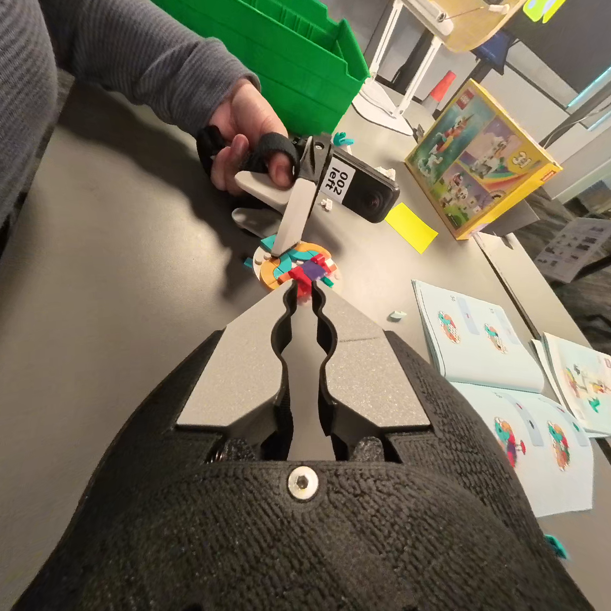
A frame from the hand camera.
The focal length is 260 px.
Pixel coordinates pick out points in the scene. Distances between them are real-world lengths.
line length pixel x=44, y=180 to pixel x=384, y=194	0.286m
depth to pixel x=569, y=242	1.824m
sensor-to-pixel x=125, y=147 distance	0.242m
